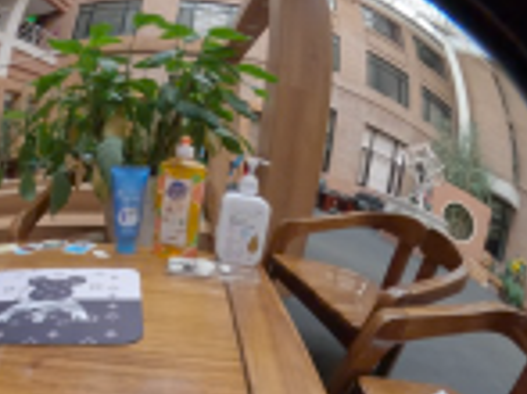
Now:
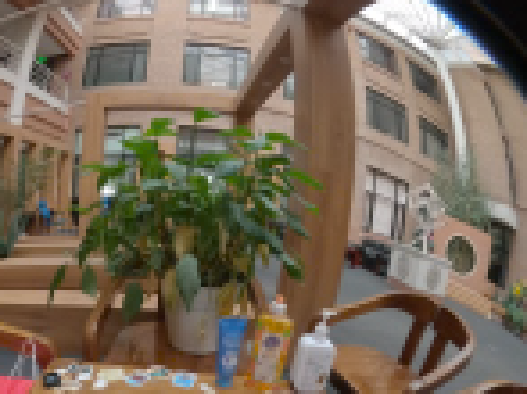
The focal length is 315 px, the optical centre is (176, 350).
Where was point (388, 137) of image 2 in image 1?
[389, 99]
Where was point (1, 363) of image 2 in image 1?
out of view
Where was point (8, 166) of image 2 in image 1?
out of view
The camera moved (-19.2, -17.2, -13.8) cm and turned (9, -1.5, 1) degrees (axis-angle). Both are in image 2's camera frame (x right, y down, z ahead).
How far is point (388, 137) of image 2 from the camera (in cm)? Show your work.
In image 1: (389, 99)
Lens distortion: too large to triangulate
Estimated depth ≈ 473.2 cm
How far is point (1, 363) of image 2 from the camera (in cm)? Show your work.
In image 1: out of view, so can't triangulate
Estimated depth ≈ 185.9 cm
